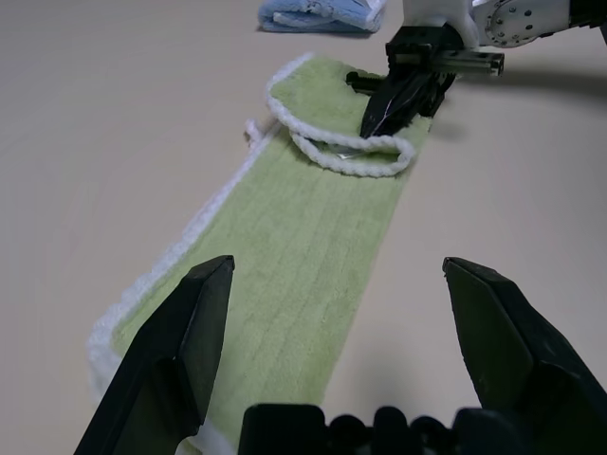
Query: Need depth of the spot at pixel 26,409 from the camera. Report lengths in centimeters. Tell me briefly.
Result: 16.5 cm from the camera.
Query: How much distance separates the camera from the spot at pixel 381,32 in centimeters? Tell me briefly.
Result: It's roughly 40.5 cm from the lens.
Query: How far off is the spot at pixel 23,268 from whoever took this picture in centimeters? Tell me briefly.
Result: 21.8 cm.
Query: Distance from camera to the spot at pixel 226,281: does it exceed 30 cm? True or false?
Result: False.
